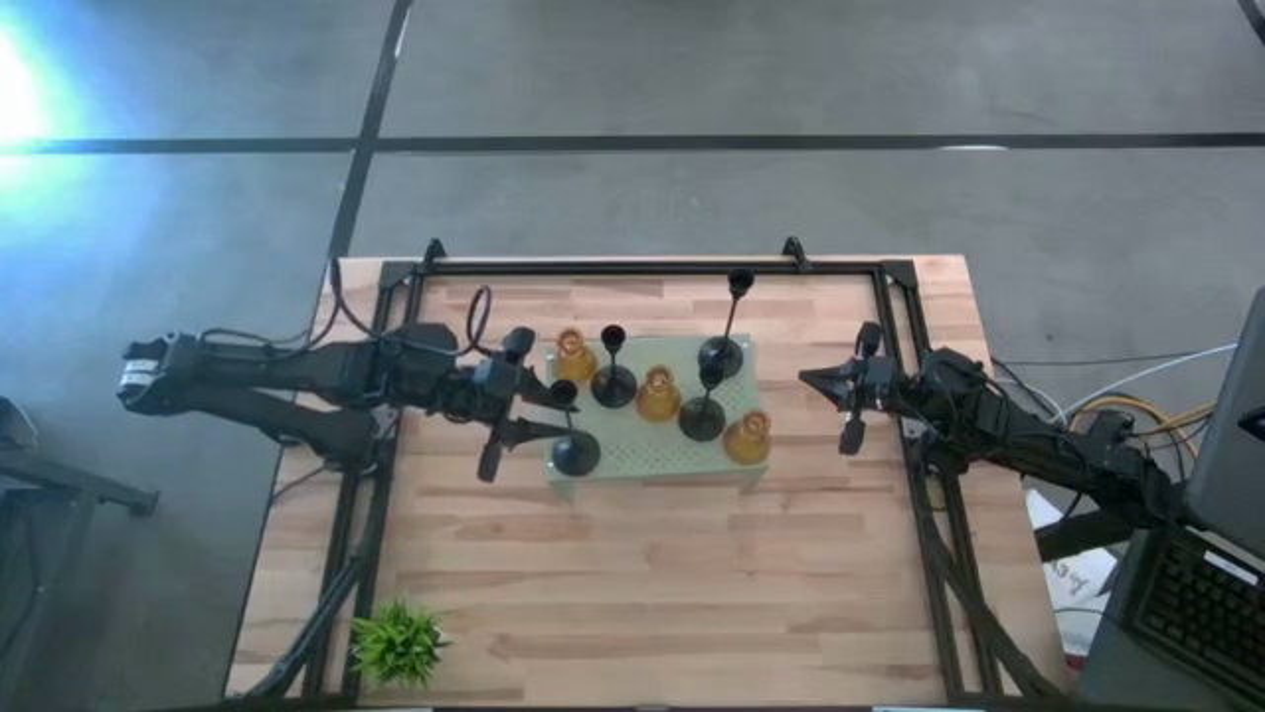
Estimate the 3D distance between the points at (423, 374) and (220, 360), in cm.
23.9
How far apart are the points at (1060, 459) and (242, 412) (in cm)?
107.2
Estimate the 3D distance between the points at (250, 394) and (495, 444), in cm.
36.1
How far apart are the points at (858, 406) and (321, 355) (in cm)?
69.0
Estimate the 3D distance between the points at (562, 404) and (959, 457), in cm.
59.0
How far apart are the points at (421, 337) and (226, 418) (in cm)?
34.6
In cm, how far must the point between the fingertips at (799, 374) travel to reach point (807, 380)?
1.5
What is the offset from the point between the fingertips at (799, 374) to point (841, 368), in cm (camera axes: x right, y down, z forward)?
5.3, -0.9, -2.3
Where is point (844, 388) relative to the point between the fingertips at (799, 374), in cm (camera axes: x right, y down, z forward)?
5.2, 1.8, -4.3
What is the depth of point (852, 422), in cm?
86.0
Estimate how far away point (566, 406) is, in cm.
76.6
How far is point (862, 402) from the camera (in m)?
0.89
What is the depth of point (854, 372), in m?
0.90
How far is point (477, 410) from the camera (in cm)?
71.0
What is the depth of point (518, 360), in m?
0.77
